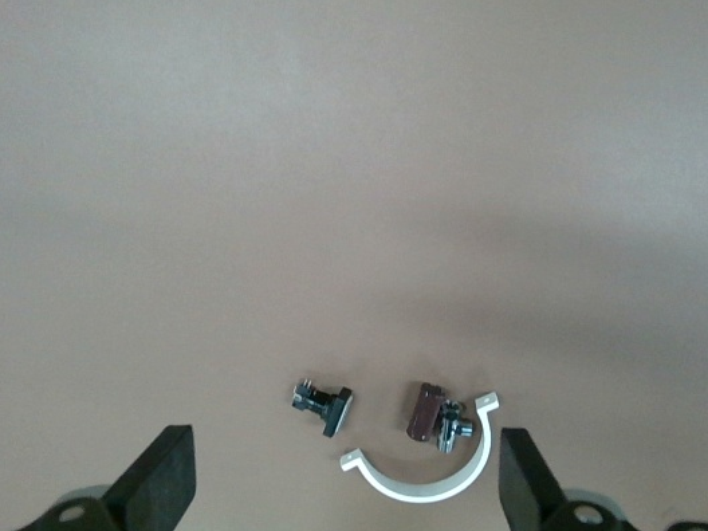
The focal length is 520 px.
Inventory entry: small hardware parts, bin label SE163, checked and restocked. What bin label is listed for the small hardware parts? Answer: The bin label is SE163.
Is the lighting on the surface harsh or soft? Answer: Soft and diffuse
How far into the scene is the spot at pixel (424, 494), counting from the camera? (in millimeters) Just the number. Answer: 617
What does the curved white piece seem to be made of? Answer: It looks like it is made of plastic.
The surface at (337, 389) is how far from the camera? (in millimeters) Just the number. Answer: 614
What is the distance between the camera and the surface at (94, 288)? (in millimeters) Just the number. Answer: 608
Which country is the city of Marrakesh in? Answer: Morocco
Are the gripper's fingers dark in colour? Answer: Yes, the gripper's fingers are black.
